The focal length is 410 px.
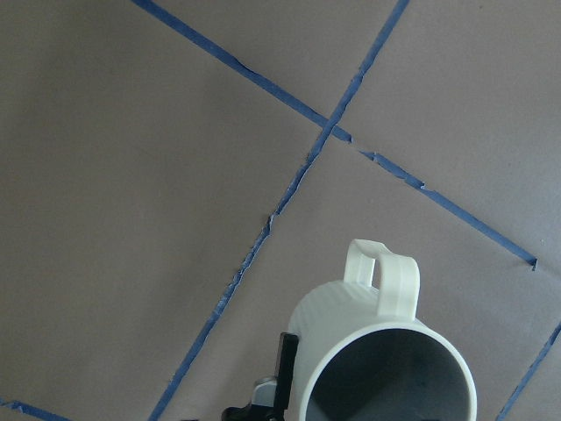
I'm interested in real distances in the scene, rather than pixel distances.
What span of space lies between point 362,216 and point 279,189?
95mm

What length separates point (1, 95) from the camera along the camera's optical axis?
0.348m

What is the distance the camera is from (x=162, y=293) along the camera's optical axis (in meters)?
0.406

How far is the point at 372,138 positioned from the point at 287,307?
0.649ft

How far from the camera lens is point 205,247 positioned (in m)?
0.406

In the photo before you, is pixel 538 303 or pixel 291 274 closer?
pixel 291 274

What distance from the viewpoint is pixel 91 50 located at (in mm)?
355

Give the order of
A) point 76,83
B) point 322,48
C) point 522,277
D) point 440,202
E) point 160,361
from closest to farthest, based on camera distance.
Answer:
point 76,83, point 322,48, point 160,361, point 440,202, point 522,277

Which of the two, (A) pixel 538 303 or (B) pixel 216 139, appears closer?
(B) pixel 216 139

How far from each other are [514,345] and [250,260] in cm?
35.2

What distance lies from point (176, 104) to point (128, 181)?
0.085 meters

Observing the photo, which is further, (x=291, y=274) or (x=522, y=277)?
(x=522, y=277)

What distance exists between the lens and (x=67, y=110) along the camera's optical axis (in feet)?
1.181

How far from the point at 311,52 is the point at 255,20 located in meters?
0.060

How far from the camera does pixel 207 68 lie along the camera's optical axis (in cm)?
37.5

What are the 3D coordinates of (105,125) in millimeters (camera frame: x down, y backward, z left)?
(-79, -368, 158)

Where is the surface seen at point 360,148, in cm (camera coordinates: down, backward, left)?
(-6.6, -41.8, -8.2)

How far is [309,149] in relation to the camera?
408 mm

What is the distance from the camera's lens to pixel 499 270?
47.9cm

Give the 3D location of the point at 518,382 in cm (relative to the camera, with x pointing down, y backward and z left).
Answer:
(21.6, -51.6, -30.2)

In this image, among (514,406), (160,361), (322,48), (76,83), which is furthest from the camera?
(514,406)

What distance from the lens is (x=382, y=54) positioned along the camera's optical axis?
0.404 metres

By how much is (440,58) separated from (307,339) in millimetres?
345
